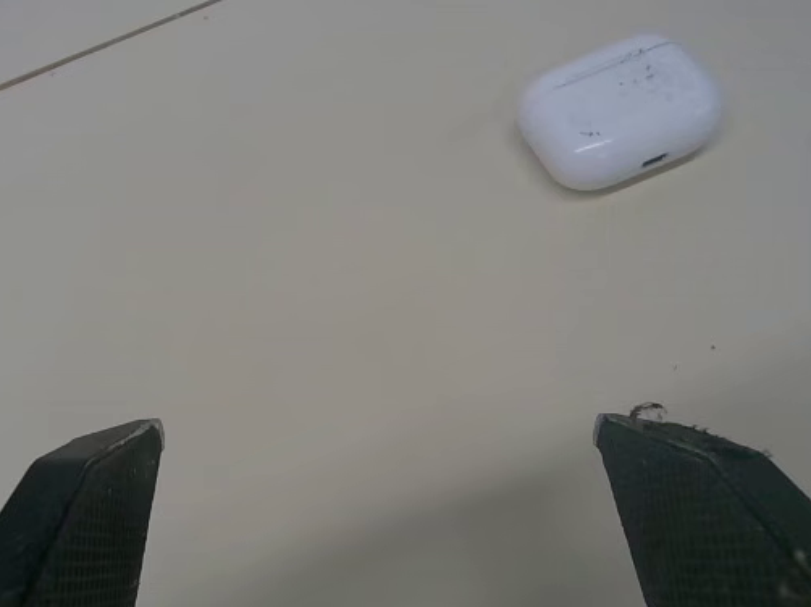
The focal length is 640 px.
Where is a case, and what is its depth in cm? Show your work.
Position in the image: (616, 110)
Opposite edges: (532, 149), (712, 77)
Apparent span = √((712 − 532)² + (149 − 77)²) = 194 px
Actual span ≈ 5.1 cm
Distance from the camera = focal length × actual span / apparent span = 640 × 5.1 / 194 = 16.8 cm
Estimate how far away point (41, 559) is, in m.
0.061
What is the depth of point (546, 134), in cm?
17.5
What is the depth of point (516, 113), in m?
0.188
